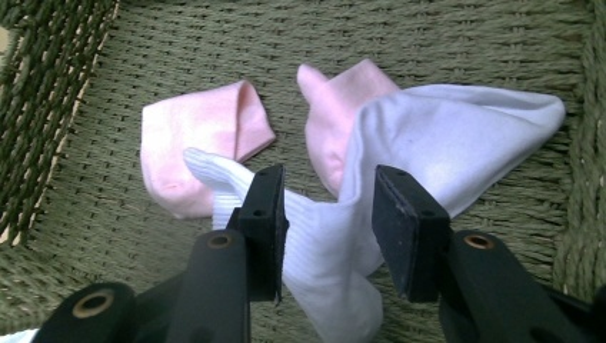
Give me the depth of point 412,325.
16.2 centimeters
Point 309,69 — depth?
17.3 centimeters
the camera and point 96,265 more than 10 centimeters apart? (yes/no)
yes
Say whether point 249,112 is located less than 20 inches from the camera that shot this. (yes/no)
yes
